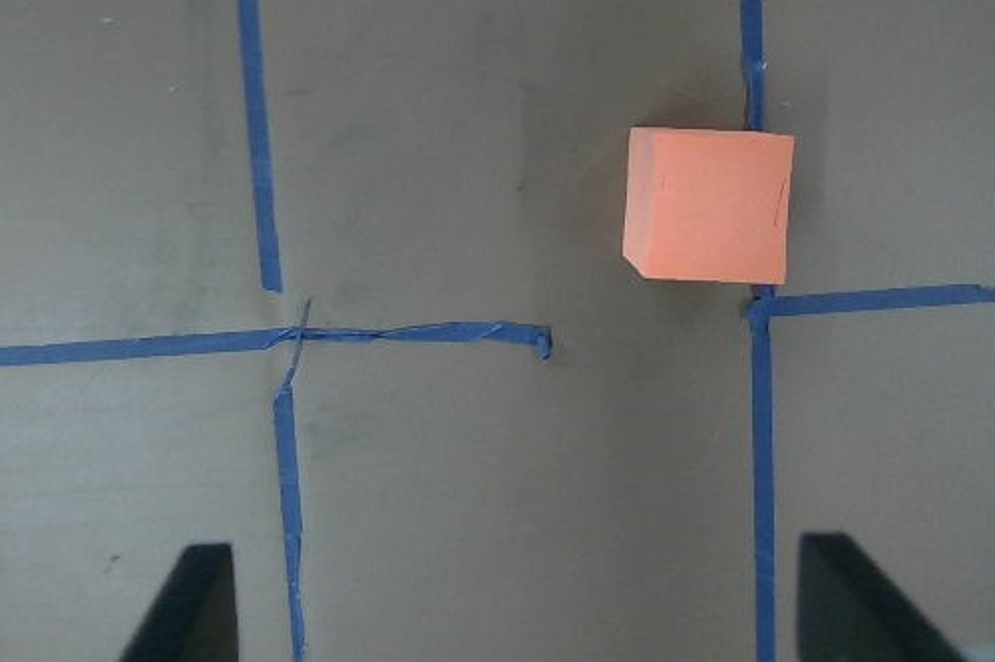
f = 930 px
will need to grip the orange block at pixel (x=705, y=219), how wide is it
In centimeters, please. 6.9 cm
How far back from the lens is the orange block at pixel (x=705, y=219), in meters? 0.384 m
